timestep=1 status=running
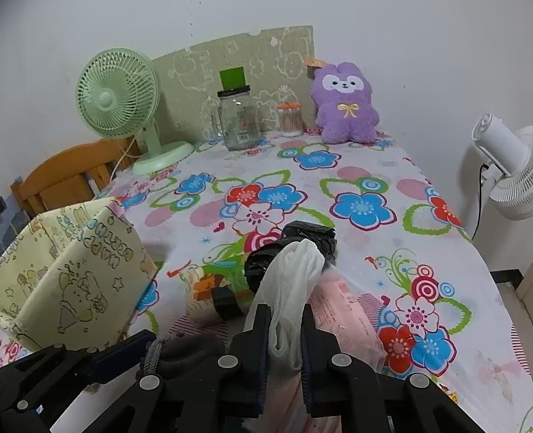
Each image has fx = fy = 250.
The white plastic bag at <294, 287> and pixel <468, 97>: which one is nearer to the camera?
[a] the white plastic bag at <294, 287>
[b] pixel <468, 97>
a
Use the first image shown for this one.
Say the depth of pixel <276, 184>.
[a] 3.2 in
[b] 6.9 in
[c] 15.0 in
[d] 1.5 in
c
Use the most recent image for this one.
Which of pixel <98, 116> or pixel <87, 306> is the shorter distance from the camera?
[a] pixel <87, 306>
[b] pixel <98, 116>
a
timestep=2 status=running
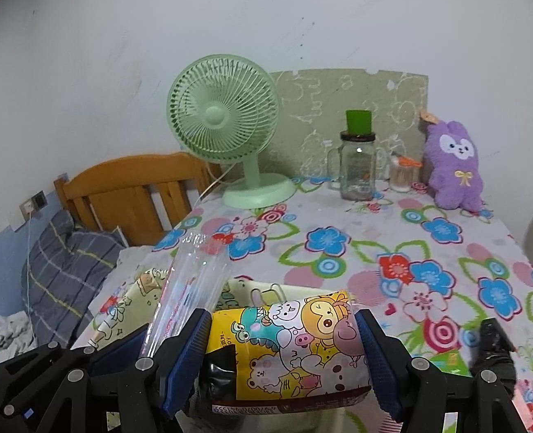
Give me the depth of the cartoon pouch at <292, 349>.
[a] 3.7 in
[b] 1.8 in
a
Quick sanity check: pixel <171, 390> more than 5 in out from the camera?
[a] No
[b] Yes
a
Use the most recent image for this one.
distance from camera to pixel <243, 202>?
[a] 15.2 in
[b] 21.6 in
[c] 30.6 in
b
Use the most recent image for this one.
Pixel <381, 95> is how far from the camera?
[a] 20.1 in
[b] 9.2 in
a
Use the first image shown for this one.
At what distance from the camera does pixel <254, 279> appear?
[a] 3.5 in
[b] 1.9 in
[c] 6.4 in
c
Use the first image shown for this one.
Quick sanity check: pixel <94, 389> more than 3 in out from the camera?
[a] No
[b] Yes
b
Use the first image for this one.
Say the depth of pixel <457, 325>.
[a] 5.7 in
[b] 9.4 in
a
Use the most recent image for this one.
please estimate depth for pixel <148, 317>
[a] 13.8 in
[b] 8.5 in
b
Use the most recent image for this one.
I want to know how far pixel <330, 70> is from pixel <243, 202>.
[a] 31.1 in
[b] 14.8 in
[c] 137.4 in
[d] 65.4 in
b
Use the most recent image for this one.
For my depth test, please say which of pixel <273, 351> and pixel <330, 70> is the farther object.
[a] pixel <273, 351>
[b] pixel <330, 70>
b
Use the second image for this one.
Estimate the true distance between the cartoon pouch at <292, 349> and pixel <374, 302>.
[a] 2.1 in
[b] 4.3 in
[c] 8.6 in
c
